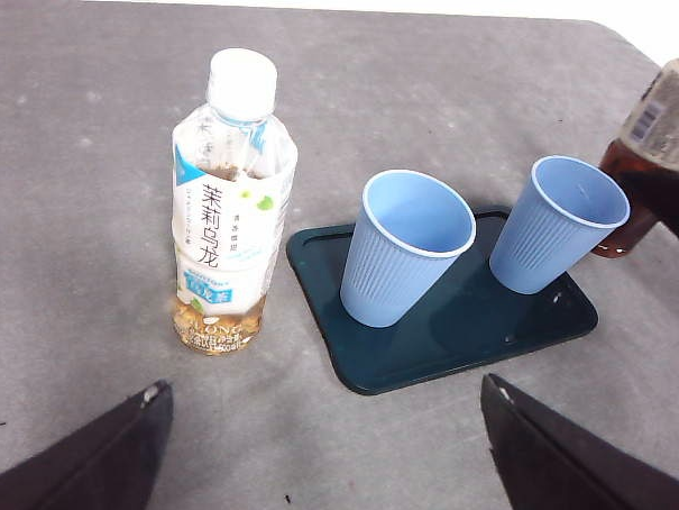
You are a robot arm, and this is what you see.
[request] Drag the label at pixel (650, 129) horizontally toward the nearest side edge of the frame. Which of its sides is at the back, right or left?
[reply] left
[request] If the bottle at pixel (234, 151) were nudged away from the picture's centre line, which way would it travel, right or left?
[reply] left
[request] If this image were shown on a transparent display and viewed from its back, is the bottle at pixel (234, 151) to the right or left of the blue cup at pixel (415, 225)?
[reply] right
[request] Reading the photo as a north-up map, which of the label at pixel (650, 129) or the blue cup at pixel (415, 225) would you reach first when walking in from its southern edge?
[reply] the blue cup
[request] Seen from the camera, is the motion right or left when the hand shifts sideways from where the label at pixel (650, 129) is to where the blue cup at pixel (415, 225) is?
[reply] left
[request] If you spun the picture half a turn, which of the blue cup at pixel (415, 225) or the label at pixel (650, 129) would sit higher in the frame?
[reply] the blue cup
